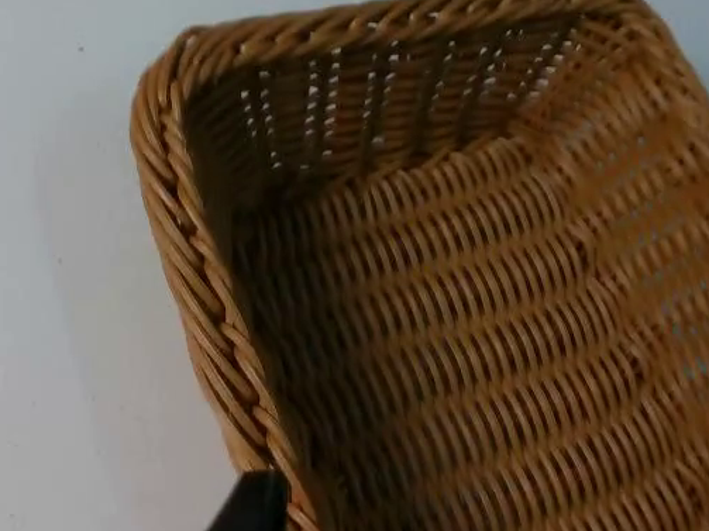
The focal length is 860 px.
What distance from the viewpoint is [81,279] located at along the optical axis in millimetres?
289

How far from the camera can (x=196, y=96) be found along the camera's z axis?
25.4 centimetres

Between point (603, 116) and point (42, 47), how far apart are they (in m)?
0.21

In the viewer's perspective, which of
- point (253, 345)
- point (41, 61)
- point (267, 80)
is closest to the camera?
point (253, 345)

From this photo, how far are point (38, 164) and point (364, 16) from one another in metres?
0.12

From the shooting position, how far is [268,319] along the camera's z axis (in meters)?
0.29

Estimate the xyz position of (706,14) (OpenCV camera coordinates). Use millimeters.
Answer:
(171, -122, 431)

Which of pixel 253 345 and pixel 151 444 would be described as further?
pixel 151 444

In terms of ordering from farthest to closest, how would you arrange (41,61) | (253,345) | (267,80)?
(41,61)
(267,80)
(253,345)

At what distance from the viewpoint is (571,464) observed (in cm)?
30.7

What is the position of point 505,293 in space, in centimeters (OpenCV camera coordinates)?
(5.6, 1.1, 32.4)

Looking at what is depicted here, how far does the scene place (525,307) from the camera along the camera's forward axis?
325 millimetres

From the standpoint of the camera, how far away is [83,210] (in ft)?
0.98

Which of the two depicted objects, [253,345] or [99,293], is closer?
[253,345]

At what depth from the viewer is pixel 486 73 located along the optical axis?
1.023 ft

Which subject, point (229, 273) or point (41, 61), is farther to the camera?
point (41, 61)

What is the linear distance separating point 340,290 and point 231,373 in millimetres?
87

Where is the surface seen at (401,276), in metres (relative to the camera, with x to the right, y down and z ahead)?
(0.017, 0.004, 0.314)

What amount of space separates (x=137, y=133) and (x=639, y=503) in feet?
0.69

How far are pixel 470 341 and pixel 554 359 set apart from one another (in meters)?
0.03

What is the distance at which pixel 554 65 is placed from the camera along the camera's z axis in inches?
12.70

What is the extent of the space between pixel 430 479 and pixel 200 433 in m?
0.08

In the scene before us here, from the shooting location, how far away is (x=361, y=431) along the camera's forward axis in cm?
28.8
